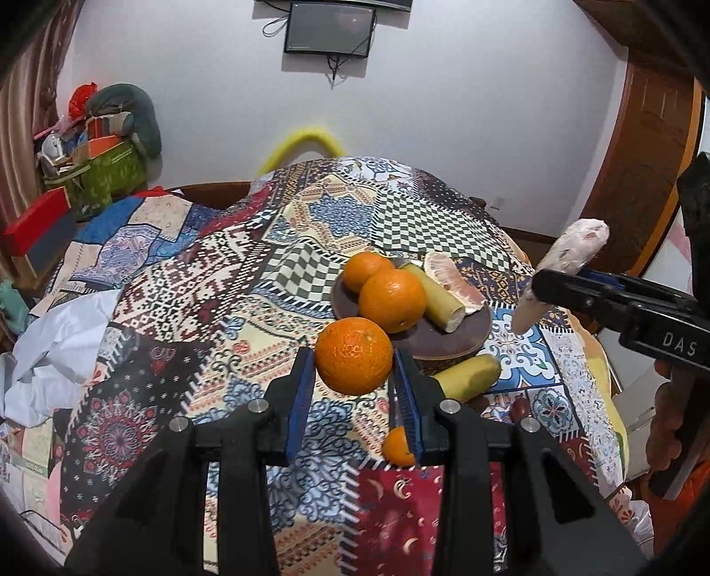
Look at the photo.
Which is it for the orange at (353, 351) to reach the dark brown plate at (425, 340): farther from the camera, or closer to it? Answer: farther
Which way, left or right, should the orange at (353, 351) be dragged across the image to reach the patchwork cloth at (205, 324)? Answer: left
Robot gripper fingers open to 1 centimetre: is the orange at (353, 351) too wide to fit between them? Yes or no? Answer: Yes.
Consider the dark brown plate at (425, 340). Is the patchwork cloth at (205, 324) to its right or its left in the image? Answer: left
